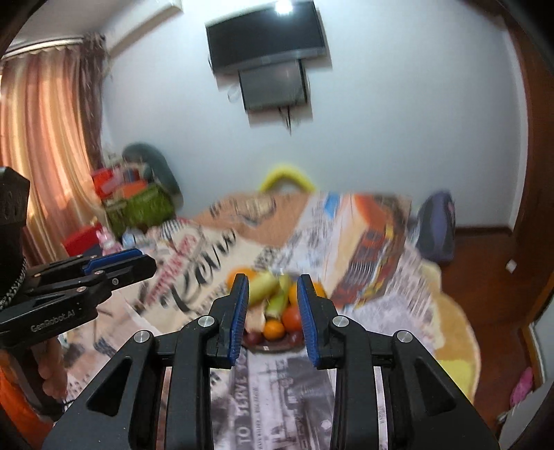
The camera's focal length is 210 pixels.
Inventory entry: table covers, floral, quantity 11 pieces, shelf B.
(1) what is distance between the spot at pixel (x=138, y=204) and the spot at pixel (x=436, y=228)
Tell me briefly.
Solution: It's about 205 centimeters.
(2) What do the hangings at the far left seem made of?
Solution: Fabric
(3) Depth reading at the spot at pixel (x=138, y=204)? Tell me briefly.
Solution: 137 centimeters, roughly.
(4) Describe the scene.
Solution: A room with a pale wall has a long table covered by a patterned cloth, with a group of fruit near its middle. Dark screen-like panels are mounted high on the wall, and orange-brown curtains hang at the left. Black gripper fingers reach in from the bottom, with another black robotic device at the left edge.
(5) Can you measure pixel (x=199, y=309) to pixel (x=142, y=195)? Tell me briefly.
Solution: roughly 138 centimeters
(6) how far away is the spot at pixel (x=436, y=228) from the camera in this shot
Tell me briefly.
Solution: Roughly 104 centimeters from the viewpoint.
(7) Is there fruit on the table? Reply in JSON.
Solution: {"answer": "yes"}
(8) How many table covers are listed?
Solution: The entry lists 11 pieces.
